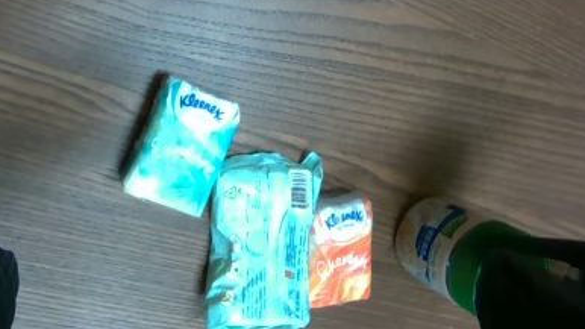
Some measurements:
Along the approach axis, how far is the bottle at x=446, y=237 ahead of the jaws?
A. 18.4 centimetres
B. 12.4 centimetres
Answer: A
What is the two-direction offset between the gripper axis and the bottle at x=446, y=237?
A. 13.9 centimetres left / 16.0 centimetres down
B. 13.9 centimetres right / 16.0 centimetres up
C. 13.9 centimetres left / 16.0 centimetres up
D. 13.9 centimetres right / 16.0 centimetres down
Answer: D
